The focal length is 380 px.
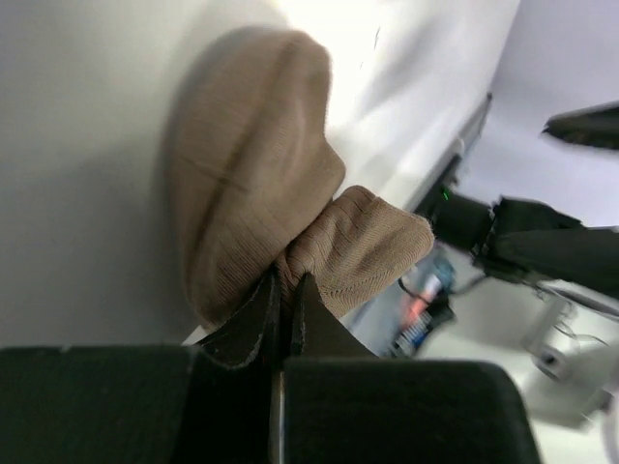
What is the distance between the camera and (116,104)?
0.08m

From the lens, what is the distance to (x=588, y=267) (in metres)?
0.14

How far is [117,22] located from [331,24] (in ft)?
0.28

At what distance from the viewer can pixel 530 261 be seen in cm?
15.0

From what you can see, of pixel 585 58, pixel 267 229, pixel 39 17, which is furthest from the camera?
pixel 585 58

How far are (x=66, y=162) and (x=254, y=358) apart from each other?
0.173 ft

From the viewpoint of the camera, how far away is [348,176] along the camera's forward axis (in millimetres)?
209

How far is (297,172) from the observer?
0.13 metres

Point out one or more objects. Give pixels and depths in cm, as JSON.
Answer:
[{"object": "rolled brown sock", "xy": [256, 164], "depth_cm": 11.1}]

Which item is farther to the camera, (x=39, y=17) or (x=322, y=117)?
(x=322, y=117)

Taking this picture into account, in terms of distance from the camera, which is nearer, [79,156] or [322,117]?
[79,156]

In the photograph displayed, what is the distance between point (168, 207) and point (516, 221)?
0.39 meters

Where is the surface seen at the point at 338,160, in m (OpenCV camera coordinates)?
(0.012, -0.028, 0.146)

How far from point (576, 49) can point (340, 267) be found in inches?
23.33

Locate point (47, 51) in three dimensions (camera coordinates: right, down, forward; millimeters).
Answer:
(-44, -31, 63)

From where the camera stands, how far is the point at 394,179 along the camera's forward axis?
295 millimetres

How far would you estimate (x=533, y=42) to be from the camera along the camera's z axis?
1.798 feet

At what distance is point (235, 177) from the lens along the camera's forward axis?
109 mm
